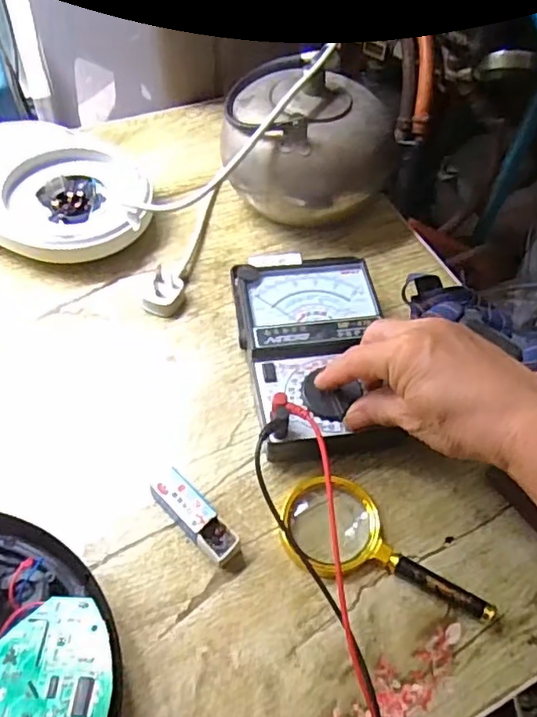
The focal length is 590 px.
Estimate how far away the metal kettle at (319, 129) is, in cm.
57.9
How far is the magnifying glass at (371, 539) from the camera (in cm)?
40.1
